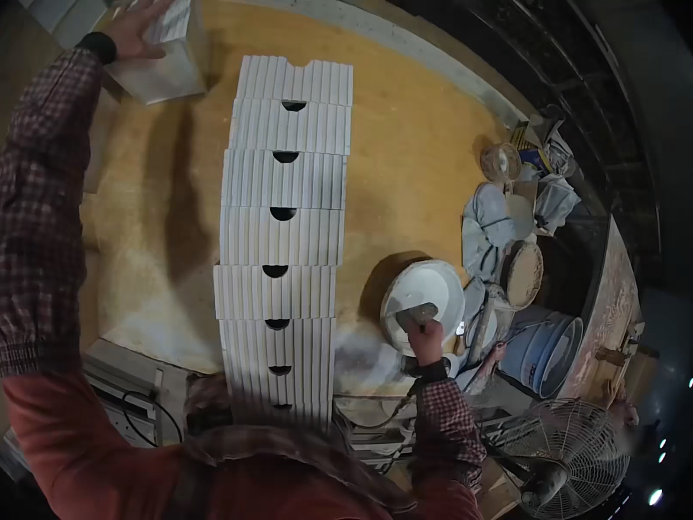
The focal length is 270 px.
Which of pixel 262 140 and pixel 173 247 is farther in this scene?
pixel 173 247

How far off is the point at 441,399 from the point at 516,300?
39.3cm

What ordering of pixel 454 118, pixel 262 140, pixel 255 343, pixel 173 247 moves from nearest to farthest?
1. pixel 262 140
2. pixel 255 343
3. pixel 173 247
4. pixel 454 118

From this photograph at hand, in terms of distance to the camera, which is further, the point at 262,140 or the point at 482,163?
the point at 482,163

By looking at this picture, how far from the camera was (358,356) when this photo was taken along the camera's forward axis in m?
0.545

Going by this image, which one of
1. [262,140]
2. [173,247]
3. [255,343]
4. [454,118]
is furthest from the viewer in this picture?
[454,118]

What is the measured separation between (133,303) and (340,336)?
42.5 cm

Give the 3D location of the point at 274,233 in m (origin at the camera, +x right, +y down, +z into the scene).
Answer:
(-0.078, -0.028, 0.279)

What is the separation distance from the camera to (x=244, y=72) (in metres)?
0.236

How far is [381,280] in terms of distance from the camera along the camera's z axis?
1.758 feet

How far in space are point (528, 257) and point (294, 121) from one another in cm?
66.1

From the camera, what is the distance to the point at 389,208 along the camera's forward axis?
512 mm

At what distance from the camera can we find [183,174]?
397mm

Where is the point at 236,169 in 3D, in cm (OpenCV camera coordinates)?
(-11.7, -9.6, 25.6)

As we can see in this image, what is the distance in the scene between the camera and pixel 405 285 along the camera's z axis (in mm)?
522

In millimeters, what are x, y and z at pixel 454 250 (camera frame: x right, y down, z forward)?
(245, -20, 568)

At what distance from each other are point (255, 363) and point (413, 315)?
0.952ft

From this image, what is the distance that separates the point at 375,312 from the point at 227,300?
1.094ft

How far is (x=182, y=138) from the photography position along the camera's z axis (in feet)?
1.258

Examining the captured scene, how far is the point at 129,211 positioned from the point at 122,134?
0.511 feet

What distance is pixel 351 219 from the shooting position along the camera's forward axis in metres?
0.496

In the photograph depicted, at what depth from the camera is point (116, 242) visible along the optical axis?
0.362 m

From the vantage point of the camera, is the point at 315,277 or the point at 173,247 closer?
the point at 315,277
